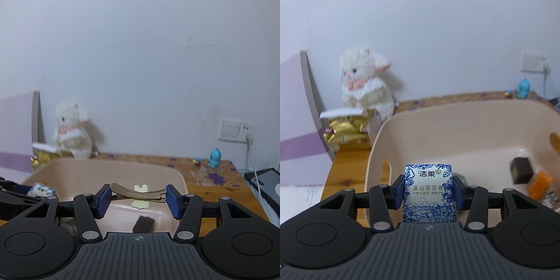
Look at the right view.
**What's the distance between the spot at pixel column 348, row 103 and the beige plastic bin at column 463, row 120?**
Roughly 32 cm.

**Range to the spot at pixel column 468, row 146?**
About 31 cm.

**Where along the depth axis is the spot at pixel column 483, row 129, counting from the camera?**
Its depth is about 28 cm.

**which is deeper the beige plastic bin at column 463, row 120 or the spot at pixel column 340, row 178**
The spot at pixel column 340, row 178 lies farther out.

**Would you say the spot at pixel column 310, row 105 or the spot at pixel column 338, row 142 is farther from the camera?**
The spot at pixel column 310, row 105 is the farther one.

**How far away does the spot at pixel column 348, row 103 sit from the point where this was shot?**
Estimated at 42 cm.

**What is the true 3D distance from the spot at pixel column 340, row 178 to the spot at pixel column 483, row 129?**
My estimate is 32 cm.

